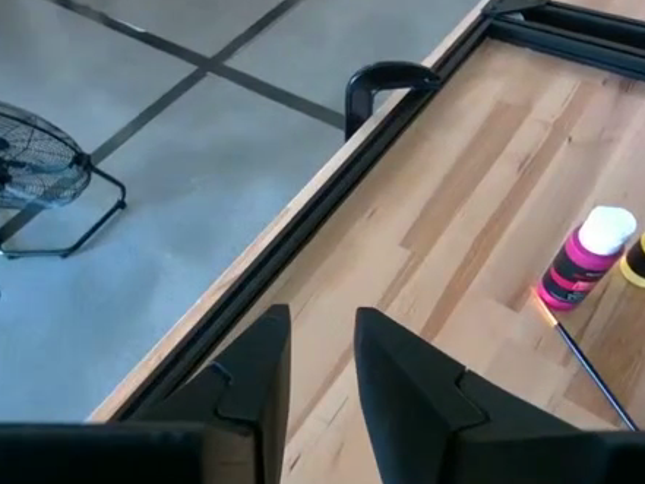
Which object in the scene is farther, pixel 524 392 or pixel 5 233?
pixel 5 233

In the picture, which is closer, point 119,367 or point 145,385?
point 145,385

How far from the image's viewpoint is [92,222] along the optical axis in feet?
5.205

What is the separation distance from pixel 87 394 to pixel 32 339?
27.1 cm

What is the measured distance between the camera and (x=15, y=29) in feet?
7.770

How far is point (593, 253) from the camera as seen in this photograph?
33.1cm

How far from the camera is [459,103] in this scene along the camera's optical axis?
539mm

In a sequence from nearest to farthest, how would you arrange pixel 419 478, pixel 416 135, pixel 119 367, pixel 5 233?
pixel 419 478
pixel 416 135
pixel 119 367
pixel 5 233

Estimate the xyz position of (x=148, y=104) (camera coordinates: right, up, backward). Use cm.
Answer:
(-73.2, 57.8, -194.3)

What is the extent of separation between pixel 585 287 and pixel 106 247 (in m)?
1.479

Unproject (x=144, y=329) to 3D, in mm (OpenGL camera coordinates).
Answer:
(-525, -258, -1346)

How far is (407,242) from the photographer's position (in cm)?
43.7

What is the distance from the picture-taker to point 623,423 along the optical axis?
341mm

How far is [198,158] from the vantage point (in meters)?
1.733

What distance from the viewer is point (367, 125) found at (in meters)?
0.512

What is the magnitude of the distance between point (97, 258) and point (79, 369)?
15.08 inches

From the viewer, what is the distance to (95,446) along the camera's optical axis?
0.033 m

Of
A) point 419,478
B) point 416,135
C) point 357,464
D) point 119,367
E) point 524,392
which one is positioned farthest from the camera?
point 119,367

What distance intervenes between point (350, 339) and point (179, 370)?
0.455 ft

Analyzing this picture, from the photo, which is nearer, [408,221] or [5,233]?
[408,221]

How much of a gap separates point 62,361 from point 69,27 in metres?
1.870

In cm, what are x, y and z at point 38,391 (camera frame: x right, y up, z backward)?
(-79.7, -41.9, -125.1)
